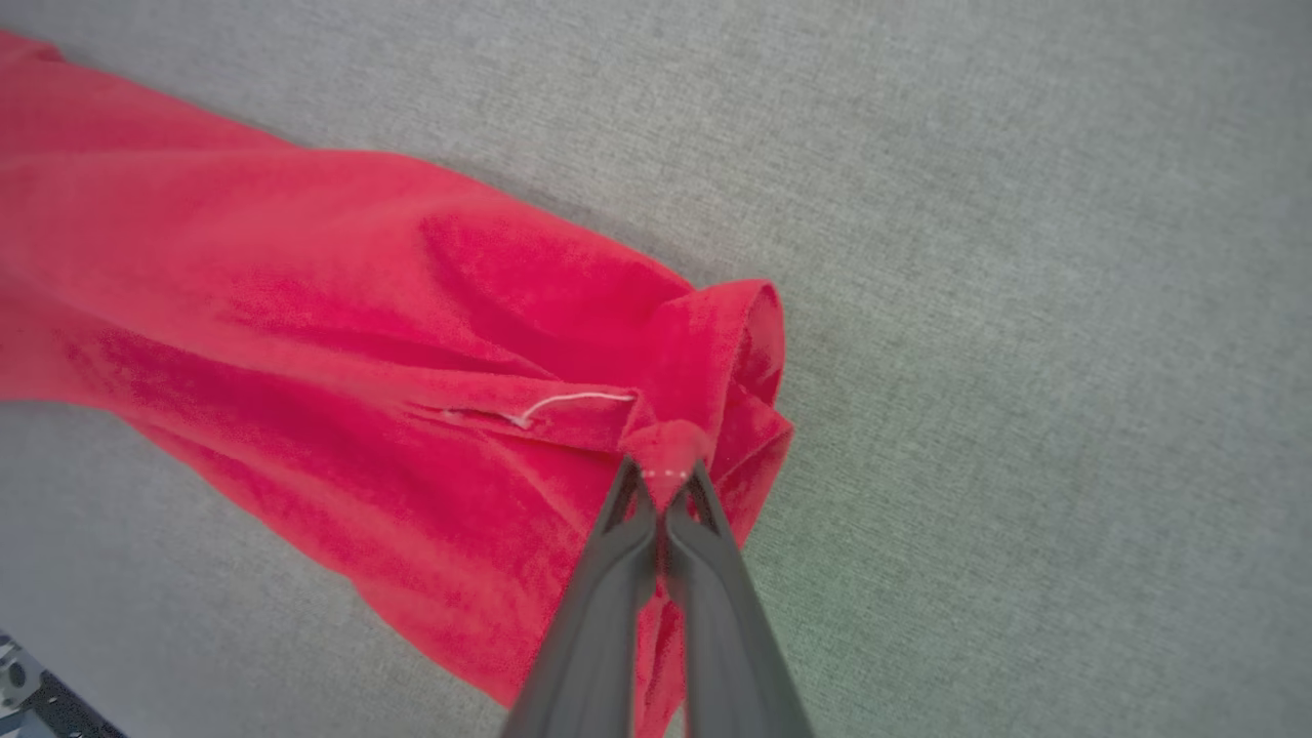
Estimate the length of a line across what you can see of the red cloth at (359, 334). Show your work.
Physical span ≈ 12.6 cm
Edges: (287, 540), (421, 162)
Span in pixels = sqrt((421 - 287)^2 + (540 - 162)^2) = 401 px
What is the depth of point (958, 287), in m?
0.147
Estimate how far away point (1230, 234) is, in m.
0.142
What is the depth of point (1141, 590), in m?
0.137
